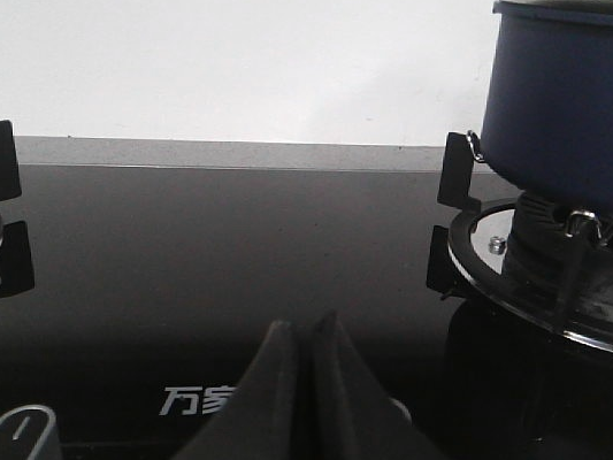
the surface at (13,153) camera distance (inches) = 13.9
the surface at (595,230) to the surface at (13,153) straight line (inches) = 12.9
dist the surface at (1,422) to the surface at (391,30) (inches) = 17.9
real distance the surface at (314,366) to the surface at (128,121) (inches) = 18.9
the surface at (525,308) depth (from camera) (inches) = 11.2
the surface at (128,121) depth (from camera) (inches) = 21.0
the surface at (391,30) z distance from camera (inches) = 20.2
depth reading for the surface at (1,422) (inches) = 6.2
